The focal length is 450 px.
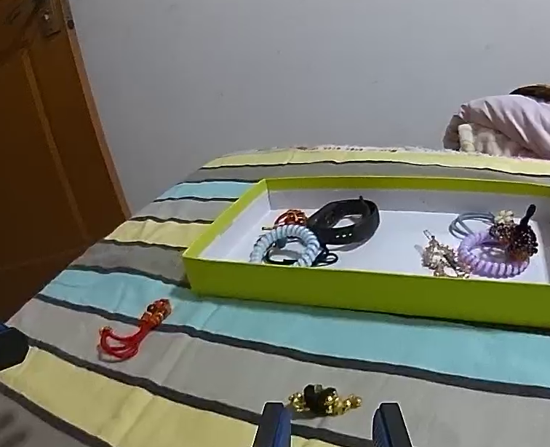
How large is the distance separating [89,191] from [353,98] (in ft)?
2.725

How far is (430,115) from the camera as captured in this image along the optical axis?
1.394 m

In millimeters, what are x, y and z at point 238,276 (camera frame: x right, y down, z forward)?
(-25, 36, 310)

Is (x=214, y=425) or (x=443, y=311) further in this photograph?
(x=443, y=311)

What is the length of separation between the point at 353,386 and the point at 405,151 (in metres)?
0.366

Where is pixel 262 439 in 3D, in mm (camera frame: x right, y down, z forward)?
(-4, 48, 93)

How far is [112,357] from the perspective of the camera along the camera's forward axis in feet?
0.970

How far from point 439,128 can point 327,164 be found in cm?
103.1

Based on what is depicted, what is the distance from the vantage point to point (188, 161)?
1.464 m

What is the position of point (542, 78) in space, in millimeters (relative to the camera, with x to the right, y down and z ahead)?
(904, -552, 1316)

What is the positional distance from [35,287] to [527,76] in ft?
5.855

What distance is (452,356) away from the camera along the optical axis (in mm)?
230

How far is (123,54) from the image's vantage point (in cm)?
130.3

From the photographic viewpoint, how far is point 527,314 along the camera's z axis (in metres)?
0.229

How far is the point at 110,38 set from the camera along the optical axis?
4.190 feet

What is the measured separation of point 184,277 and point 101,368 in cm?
10.9

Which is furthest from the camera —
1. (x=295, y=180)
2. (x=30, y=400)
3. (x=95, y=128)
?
(x=95, y=128)

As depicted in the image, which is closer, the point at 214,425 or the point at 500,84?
the point at 214,425

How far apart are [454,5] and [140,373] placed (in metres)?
1.405

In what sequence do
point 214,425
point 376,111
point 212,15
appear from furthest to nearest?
point 376,111
point 212,15
point 214,425

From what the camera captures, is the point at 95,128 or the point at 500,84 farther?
the point at 500,84

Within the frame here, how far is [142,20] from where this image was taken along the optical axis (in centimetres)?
125.4

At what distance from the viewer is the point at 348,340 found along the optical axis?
0.261m
